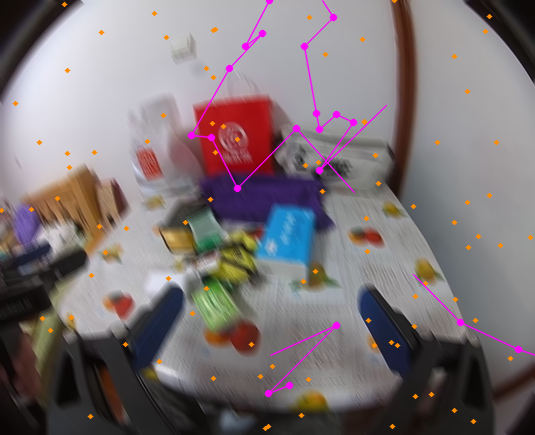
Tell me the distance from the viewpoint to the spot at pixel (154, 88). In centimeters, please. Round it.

56 centimetres

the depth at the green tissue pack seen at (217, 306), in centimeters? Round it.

28 centimetres

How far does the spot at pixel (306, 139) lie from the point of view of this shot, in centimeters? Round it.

56 centimetres

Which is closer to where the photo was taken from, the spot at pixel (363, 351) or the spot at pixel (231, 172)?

the spot at pixel (363, 351)

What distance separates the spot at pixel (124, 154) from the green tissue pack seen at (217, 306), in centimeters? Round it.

86 centimetres

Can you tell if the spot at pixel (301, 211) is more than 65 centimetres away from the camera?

no

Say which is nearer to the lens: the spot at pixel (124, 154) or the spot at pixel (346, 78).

the spot at pixel (346, 78)

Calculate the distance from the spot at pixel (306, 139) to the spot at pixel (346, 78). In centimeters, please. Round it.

31 centimetres

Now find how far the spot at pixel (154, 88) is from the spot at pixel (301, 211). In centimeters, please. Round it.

74 centimetres

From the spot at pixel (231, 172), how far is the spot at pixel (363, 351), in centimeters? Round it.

62 centimetres

